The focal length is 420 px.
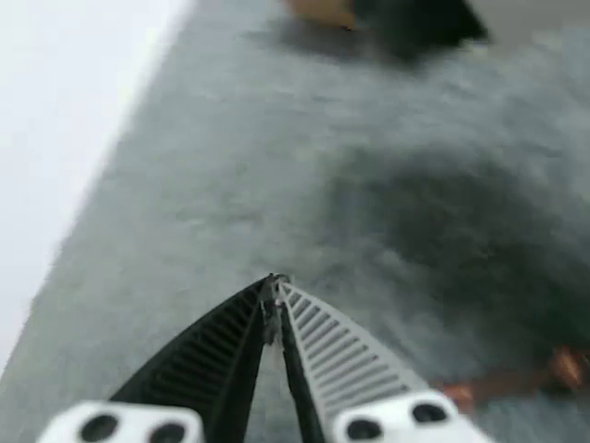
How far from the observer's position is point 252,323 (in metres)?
0.108

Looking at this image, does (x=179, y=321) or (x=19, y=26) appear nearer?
(x=179, y=321)

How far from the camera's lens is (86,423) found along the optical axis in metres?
0.071

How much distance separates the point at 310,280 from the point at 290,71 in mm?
162

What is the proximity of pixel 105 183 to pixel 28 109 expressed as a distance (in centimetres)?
9.3

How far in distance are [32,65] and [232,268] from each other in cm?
27.9

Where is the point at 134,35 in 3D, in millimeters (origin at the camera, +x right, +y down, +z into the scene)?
(-165, -191, 433)

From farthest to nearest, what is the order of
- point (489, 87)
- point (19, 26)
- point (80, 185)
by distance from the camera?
1. point (80, 185)
2. point (19, 26)
3. point (489, 87)

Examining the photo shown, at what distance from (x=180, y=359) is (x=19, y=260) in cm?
40.7

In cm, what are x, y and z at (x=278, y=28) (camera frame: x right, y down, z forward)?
(-1.3, -15.6, 33.9)

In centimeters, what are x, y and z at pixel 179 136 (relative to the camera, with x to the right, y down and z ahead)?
(-10.2, -7.5, 37.0)

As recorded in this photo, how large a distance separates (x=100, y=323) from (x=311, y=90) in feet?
0.836

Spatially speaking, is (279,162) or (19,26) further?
(19,26)

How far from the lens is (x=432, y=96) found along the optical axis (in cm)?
23.4

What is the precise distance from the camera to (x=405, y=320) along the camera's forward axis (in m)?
0.203

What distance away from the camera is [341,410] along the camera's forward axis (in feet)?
0.255

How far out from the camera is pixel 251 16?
369 mm

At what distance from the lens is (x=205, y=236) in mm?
307

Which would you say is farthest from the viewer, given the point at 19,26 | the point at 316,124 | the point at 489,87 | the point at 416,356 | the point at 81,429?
the point at 19,26

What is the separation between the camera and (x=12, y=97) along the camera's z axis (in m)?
0.375

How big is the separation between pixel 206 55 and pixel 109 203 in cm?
16.7

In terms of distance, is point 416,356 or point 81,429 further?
point 416,356

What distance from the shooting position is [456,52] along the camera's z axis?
0.768ft
